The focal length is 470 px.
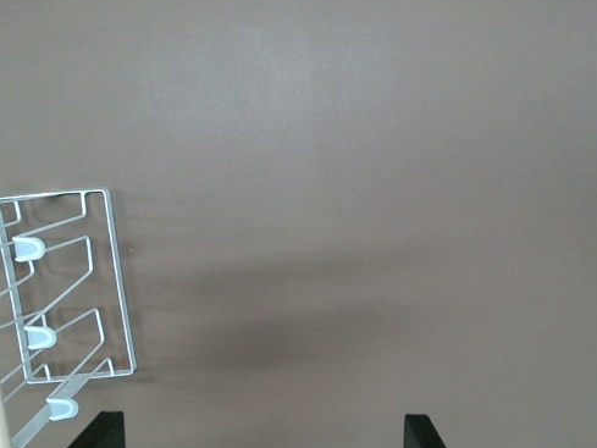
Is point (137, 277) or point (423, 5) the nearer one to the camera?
point (423, 5)

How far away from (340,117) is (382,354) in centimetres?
29.1

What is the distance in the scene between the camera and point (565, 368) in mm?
592

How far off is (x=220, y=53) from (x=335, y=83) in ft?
0.43

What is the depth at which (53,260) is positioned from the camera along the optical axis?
553 millimetres

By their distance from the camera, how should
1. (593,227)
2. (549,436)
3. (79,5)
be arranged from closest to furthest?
(79,5)
(593,227)
(549,436)

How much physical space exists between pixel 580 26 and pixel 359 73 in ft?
0.82

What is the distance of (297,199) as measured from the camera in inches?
21.63

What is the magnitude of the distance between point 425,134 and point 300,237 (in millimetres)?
184

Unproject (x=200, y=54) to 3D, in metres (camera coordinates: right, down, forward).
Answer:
(-0.107, -0.185, 0.522)

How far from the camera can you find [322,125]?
53.7 centimetres

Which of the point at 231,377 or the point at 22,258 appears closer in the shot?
the point at 22,258

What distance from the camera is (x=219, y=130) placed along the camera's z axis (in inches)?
21.04

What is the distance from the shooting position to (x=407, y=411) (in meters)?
0.60

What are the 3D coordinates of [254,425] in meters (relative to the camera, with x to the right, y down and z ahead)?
(-0.056, 0.257, 0.593)

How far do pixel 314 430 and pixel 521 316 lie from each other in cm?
29.7

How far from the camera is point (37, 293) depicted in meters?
0.56

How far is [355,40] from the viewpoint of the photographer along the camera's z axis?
52.4 centimetres

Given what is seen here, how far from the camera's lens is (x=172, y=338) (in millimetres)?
572

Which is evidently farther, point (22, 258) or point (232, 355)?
point (232, 355)

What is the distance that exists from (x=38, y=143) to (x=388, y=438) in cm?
55.5

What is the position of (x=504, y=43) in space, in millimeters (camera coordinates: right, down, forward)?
(228, -200, 528)

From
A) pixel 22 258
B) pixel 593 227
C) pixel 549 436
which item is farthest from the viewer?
pixel 549 436
